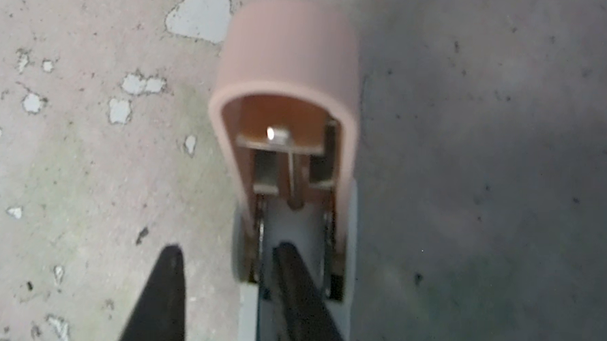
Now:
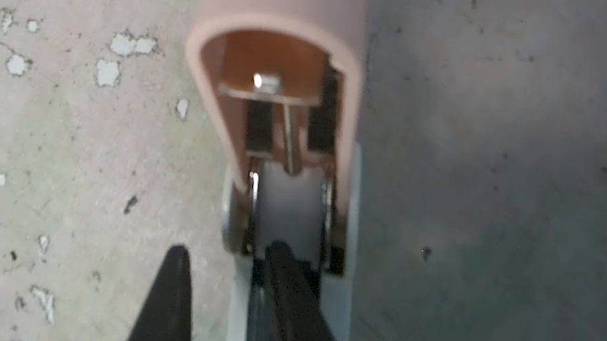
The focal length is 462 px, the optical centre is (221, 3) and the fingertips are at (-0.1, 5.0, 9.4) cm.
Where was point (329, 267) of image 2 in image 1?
[329, 293]
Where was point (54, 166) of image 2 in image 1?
[69, 199]
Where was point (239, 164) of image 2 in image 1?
[248, 202]
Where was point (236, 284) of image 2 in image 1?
[243, 311]
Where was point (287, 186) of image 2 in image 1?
[290, 219]
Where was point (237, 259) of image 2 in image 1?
[244, 287]
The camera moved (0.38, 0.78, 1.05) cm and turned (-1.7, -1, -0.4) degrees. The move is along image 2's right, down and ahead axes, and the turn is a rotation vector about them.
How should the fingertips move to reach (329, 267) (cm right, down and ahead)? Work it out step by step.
Same point in image 1: (329, 293)
Lens distortion: small, but non-square pixels can throw off triangulation
Estimated depth ≈ 9.4 cm
Right of the camera ≈ 2.2 cm
Down from the camera ≈ 5.0 cm
Offset = (right, down, depth) - fingertips = (2.2, 5.0, 9.4) - (-0.1, 5.0, 9.4) = (2.3, 0.0, 0.0) cm
Is that point where the fingertips would close? maybe
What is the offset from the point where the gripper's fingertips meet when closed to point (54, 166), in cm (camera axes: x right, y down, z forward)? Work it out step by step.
Same point in image 1: (69, 199)
Lens distortion: small
Without the rotation = (69, 199) rotated by (1.7, 1, 0.4) degrees = (78, 181)
Parallax in x = 78 - 54 = 24 px
Pixels from centre = 78 - 221 = -143 px
Depth = (focal length · move right - pixels from centre · move ahead) / parallax = (462 · 0.38 - (-143) · 1.05) / 24 = (175.56 - (-150.15)) / 24 = 325.71 / 24 = 13.6 cm
Right of the camera ≈ -4.9 cm
Down from the camera ≈ 4.5 cm
Offset = (right, down, depth) - fingertips = (-4.9, 4.5, 13.6) - (-0.1, 5.0, 9.4) = (-4.8, -0.5, 4.2) cm
Is that point where the fingertips would close? no
